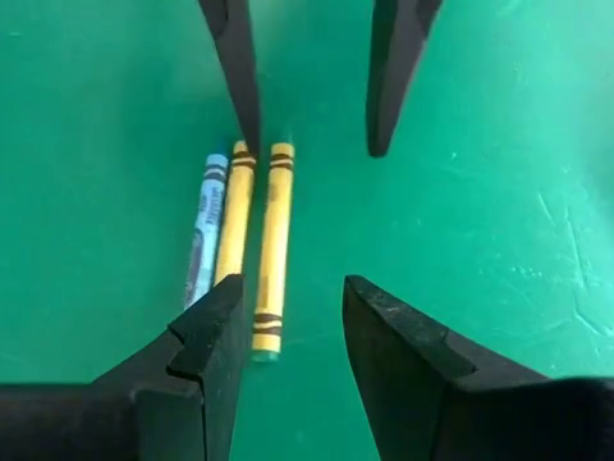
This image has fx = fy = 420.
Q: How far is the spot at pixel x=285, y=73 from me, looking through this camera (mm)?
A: The depth is 183mm.
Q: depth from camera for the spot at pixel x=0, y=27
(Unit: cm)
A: Roughly 17.3cm.
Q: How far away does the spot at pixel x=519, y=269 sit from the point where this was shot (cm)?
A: About 15.9cm.
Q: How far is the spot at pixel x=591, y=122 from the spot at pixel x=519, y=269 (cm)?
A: About 8.5cm.
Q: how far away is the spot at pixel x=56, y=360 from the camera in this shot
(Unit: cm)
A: The depth is 12.3cm.
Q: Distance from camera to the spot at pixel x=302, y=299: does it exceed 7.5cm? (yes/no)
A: yes
